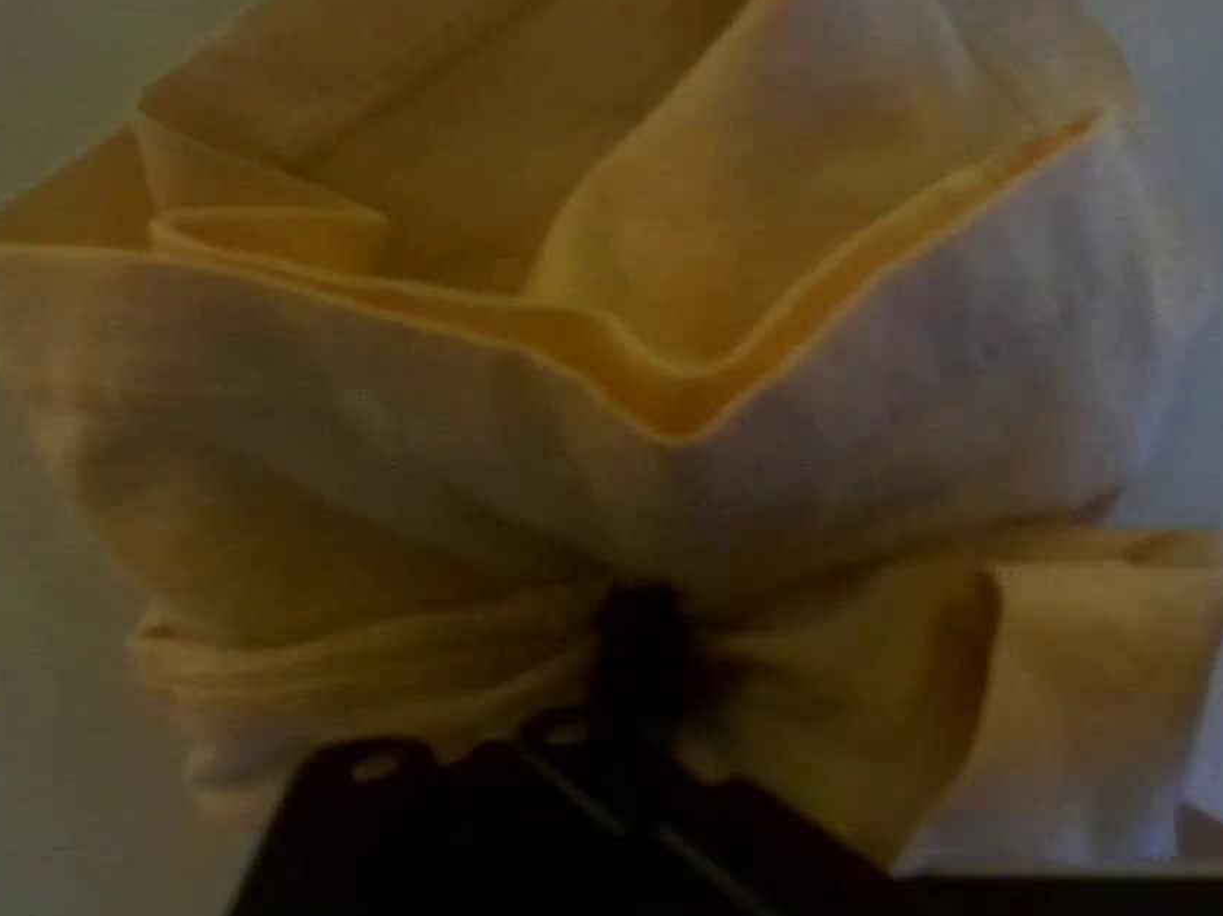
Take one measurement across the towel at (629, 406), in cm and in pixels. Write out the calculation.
True size ~ 15.1 cm
Opposite edges: (21, 406), (1162, 406)
Size in the image = 1162 - 21 = 1141 px
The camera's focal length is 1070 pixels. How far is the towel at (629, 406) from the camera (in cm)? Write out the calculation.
Distance = focal length * true size / size in the image = 1070 * 15.1 / 1141 = 14.2 cm
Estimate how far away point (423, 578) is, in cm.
15.0
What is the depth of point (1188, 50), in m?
0.151
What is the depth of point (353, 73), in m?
0.141
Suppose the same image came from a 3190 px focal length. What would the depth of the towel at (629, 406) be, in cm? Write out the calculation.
Distance = focal length * true size / size in the image = 3190 * 15.1 / 1141 = 42.2 cm
